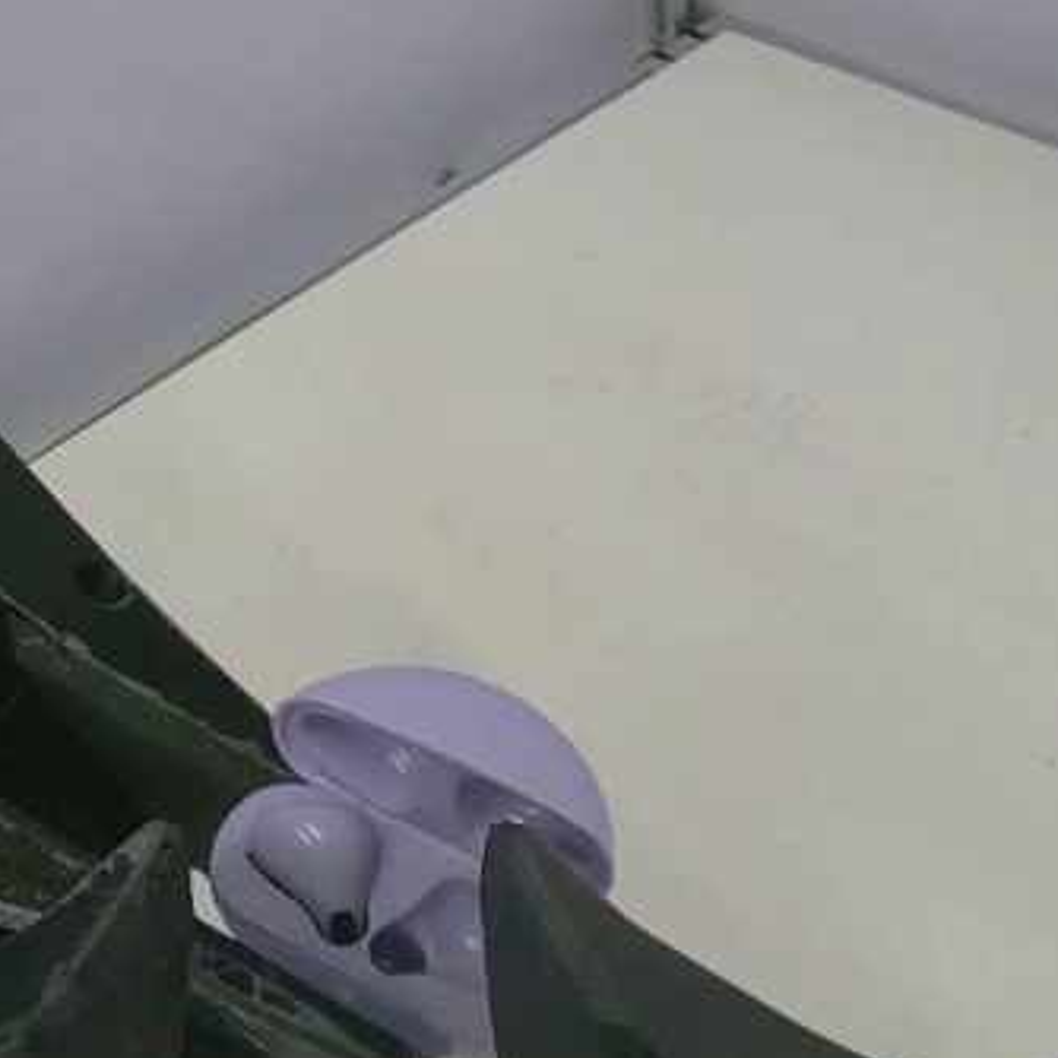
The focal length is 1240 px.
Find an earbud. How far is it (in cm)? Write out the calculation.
Position in the image: (315, 847)
Opposite edges: (277, 808), (369, 900)
Apparent size = √((369 − 277)² + (900 − 808)²) = 130 px
Real size ≈ 1.7 cm
Depth = focal length × real size / apparent size = 1240 × 1.7 / 130 = 16.2 cm
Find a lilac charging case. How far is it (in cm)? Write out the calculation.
Position in the image: (441, 752)
Opposite edges: (320, 985), (511, 694)
Apparent size = √((511 − 320)² + (985 − 694)²) = 348 px
Real size ≈ 4.5 cm
Depth = focal length × real size / apparent size = 1240 × 4.5 / 348 = 16.0 cm
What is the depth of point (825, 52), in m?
0.735
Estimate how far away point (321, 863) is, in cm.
15.4
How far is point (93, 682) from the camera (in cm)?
18.2
